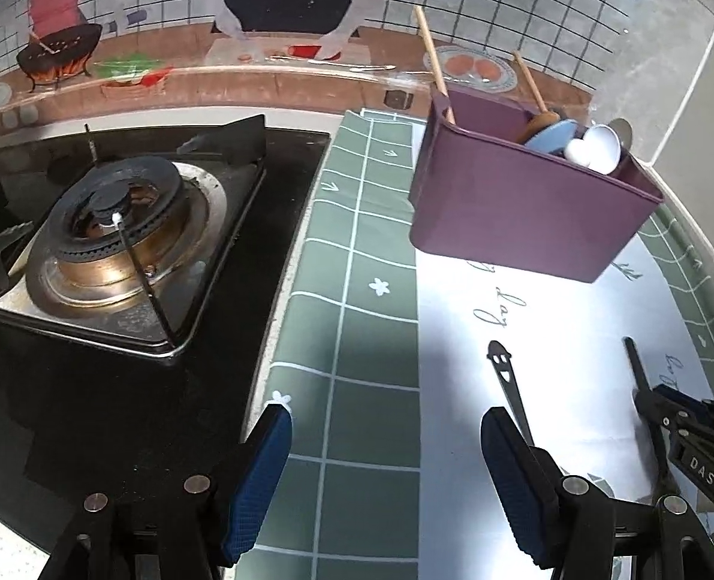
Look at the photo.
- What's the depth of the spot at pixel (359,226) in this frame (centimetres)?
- 27.7 centimetres
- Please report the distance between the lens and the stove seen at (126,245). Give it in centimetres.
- 19.3 centimetres
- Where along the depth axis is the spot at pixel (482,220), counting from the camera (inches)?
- 9.6 inches
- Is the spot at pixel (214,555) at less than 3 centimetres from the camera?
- no
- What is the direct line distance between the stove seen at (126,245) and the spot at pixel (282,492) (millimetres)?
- 166 millimetres
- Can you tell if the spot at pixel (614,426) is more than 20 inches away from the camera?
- no
